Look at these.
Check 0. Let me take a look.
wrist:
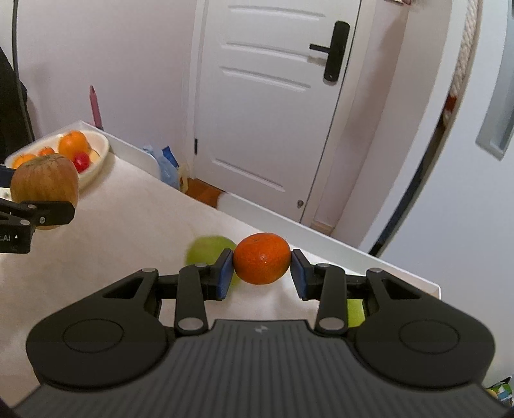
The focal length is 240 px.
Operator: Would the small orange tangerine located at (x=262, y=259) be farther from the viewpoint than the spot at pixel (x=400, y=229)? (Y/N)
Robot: N.
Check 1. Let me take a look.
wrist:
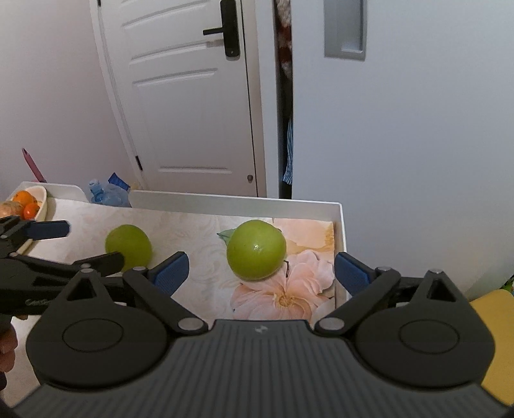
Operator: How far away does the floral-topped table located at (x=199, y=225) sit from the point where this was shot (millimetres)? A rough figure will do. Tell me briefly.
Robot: Around 285 mm.
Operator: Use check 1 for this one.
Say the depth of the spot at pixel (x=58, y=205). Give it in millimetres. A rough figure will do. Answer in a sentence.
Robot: I'd say 333 mm.
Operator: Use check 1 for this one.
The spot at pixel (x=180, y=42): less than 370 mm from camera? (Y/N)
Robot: N.
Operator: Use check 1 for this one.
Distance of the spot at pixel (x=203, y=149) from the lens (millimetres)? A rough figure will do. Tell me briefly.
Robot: Roughly 1280 mm.
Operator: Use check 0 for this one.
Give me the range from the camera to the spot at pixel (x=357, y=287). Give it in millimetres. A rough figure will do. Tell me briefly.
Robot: 88 mm, roughly.
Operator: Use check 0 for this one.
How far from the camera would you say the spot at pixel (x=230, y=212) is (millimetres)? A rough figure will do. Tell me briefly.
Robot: Looks like 281 mm.
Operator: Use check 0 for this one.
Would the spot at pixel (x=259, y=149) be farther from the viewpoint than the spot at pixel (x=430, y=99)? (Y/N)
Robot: Y.
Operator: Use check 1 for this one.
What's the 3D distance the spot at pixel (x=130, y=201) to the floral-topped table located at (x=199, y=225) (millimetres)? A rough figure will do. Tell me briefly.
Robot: Just about 114 mm.
